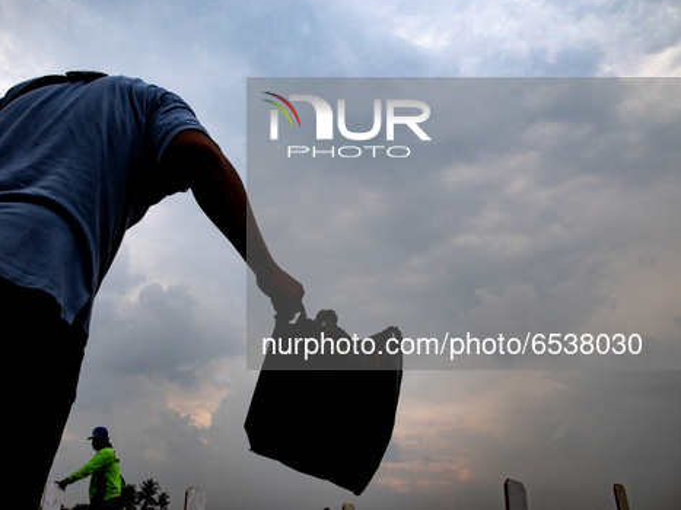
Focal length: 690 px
Prompt: Tell me if the black plastic bag at pixel (327, 402) would slide into a 0.2 m opening without touching the sides.
Response: no

Prompt: The blue t-shirt at pixel (43, 187) and the black plastic bag at pixel (327, 402): which of them is farther from the lens?
Response: the black plastic bag

Prompt: Find the distance between the blue t-shirt at pixel (43, 187) and the black plastic bag at pixel (327, 402).
Response: 1.05 m

